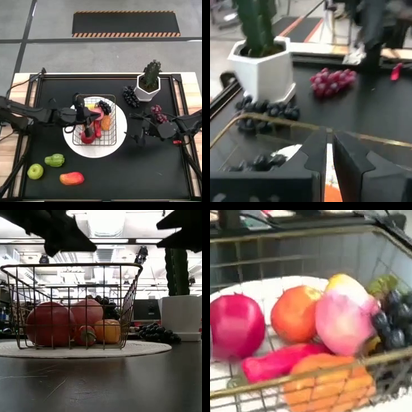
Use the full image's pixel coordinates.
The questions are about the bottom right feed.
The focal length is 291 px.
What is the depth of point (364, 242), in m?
0.649
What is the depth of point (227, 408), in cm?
30.6
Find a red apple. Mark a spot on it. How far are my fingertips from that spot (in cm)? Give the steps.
Where the fingertips would meet: at (319, 338), depth ≈ 10.9 cm
Red apple: at (231, 324), depth ≈ 31.9 cm
Ahead = object depth - fingertip depth = 31.9 - 10.9 = 21.0 cm
Right of the fingertips ≈ -7.6 cm
Down from the fingertips ≈ 2.0 cm
Distance = √(ahead² + right² + down²) = √(21.0² + (-7.6)² + 2.0²) = 22.4 cm
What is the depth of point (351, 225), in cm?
70.1
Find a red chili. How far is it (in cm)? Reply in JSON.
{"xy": [274, 360], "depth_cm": 32.5}
